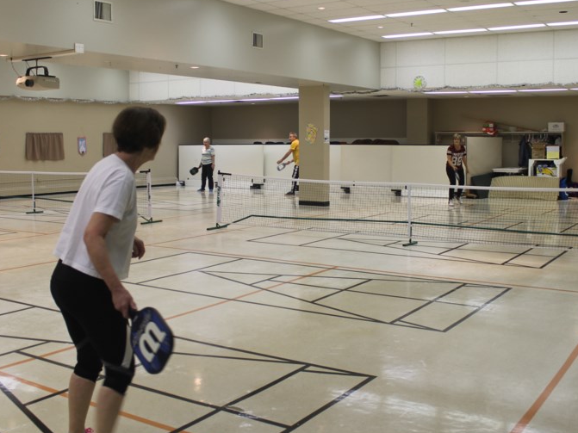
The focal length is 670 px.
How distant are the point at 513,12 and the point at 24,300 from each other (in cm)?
1121

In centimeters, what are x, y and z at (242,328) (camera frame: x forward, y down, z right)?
(569, 95, -39)

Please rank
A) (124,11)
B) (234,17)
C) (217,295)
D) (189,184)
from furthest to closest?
(189,184) → (234,17) → (124,11) → (217,295)

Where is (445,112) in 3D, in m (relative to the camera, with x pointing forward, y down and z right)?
(22.08, -3.46, 5.19)

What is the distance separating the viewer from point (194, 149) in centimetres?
2463

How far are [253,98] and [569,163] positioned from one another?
32.2 ft

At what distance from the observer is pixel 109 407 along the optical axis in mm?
2914

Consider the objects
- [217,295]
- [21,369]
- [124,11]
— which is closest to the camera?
[21,369]

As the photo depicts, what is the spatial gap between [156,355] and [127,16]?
9.15 metres

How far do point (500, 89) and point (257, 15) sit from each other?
676cm

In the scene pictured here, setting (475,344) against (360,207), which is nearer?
(475,344)

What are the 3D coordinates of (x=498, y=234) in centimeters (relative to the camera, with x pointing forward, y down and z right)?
(1158, 31, 361)

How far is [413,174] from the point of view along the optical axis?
65.1ft

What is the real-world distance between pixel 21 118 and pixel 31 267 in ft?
41.4

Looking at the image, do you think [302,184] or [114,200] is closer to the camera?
[114,200]

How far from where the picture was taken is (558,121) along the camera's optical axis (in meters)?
20.2

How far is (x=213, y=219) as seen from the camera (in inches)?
540

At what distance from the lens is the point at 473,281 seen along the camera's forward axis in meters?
7.61

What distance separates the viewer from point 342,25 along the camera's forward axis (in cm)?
1515

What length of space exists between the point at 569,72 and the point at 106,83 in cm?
1417

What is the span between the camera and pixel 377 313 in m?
6.18

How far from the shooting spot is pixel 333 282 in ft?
24.8

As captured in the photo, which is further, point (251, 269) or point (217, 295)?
point (251, 269)
